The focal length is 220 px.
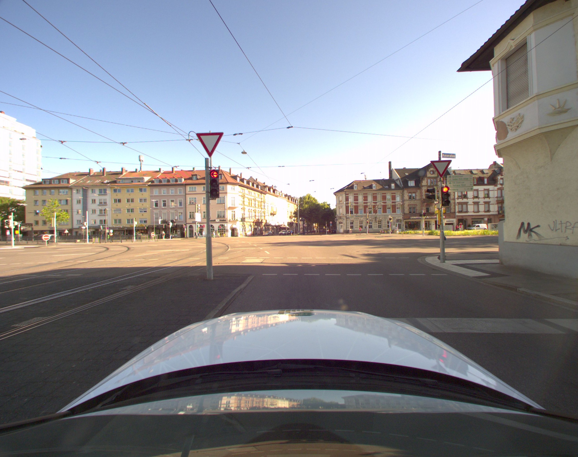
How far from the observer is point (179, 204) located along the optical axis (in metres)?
58.8

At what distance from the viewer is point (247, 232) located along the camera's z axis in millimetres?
63576

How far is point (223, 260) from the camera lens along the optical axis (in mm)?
10114

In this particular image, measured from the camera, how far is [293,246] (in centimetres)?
1752

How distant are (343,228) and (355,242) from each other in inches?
1496

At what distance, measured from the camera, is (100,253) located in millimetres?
14703

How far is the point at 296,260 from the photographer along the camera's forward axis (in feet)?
32.3

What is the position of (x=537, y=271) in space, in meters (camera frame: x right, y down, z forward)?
(7.34, 1.30, 6.51)

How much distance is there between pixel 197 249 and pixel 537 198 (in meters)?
17.7

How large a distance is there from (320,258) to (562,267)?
7578 mm

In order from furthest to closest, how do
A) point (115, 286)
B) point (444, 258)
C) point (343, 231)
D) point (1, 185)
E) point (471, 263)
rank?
point (1, 185) → point (343, 231) → point (444, 258) → point (471, 263) → point (115, 286)

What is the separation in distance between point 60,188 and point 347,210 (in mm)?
77613

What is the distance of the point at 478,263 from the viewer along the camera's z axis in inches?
319

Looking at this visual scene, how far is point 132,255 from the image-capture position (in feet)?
43.4

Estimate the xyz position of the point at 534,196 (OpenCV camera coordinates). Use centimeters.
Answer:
(735, -94, 658)

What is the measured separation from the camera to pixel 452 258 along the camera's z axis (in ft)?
32.3

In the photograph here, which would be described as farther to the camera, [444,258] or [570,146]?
[444,258]

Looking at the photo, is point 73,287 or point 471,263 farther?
point 471,263

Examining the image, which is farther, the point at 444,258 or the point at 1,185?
the point at 1,185

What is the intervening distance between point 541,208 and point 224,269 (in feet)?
33.3

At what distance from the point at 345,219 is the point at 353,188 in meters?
8.39

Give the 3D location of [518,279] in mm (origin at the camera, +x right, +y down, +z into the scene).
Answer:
(5980, 1376, 5743)

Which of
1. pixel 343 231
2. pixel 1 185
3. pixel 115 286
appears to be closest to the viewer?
pixel 115 286
